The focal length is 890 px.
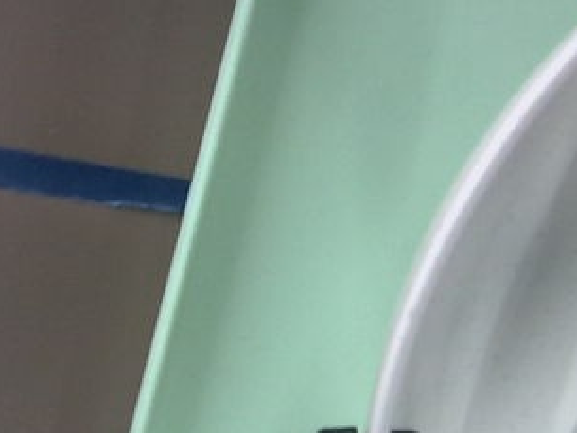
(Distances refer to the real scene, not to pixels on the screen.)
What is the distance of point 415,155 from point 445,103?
0.69 inches

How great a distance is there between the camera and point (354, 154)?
0.248 meters

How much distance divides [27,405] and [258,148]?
90 mm

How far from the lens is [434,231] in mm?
143

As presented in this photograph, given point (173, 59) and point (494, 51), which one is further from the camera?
point (494, 51)

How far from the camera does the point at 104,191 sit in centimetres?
22.4

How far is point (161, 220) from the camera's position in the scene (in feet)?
0.759

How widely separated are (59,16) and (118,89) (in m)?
0.022

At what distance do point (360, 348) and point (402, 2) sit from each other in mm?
100

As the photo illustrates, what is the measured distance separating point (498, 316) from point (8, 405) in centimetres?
13.0

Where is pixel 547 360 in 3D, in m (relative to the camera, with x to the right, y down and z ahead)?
(0.051, 0.028, 0.172)

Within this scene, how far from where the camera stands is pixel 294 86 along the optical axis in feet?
0.775

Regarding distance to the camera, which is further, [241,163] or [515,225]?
[241,163]

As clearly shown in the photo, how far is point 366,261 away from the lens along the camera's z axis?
0.257 meters

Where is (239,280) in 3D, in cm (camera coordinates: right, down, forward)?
(-1.3, 1.8, 24.3)

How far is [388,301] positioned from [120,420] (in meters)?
0.085

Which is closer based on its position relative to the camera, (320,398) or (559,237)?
(559,237)

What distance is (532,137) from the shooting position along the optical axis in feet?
0.488

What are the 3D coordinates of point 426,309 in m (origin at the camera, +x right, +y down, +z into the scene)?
(0.023, 0.015, 0.146)

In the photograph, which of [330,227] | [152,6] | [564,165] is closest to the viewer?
[564,165]

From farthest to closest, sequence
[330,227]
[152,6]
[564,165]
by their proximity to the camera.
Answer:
[330,227], [152,6], [564,165]

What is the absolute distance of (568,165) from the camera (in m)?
0.158

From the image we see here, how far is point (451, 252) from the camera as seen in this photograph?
14.4 cm
